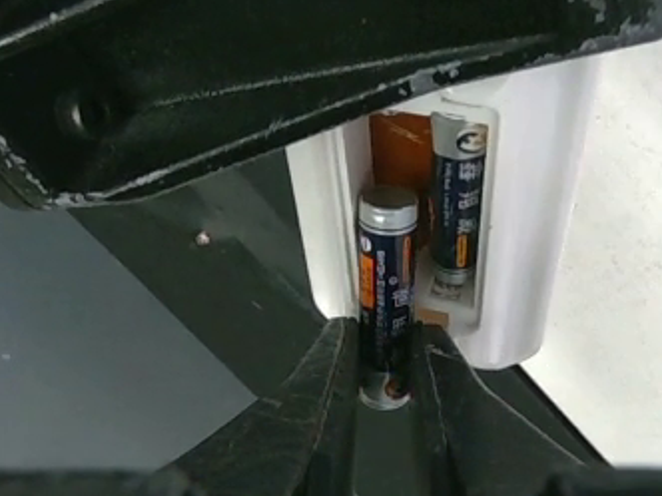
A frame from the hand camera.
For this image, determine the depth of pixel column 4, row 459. Approximately 21.6 inches.
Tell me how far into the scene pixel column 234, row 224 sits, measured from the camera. About 14.6 inches.
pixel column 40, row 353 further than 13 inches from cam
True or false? true
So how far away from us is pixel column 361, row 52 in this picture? Its depth is about 3.5 inches.
